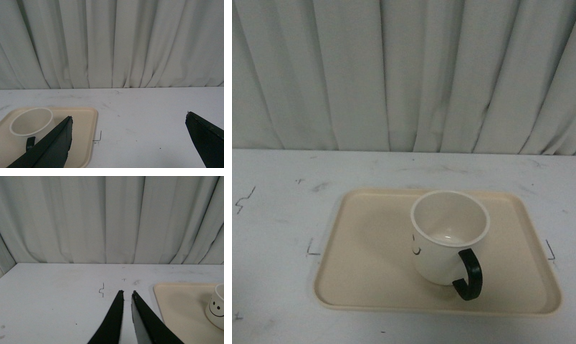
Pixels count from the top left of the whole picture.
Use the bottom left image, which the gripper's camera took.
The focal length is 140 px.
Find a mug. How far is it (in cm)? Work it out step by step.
Pixel: (215, 317)
Edge pixels: (214, 288), (214, 325)
Span in the image = 325 - 288 = 37 px
Real span ≈ 9.6 cm
Depth = focal length × real span / span in the image = 140 × 9.6 / 37 = 36.3 cm
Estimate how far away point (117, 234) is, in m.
0.53
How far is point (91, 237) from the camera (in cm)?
53.7
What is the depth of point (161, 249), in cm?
56.4
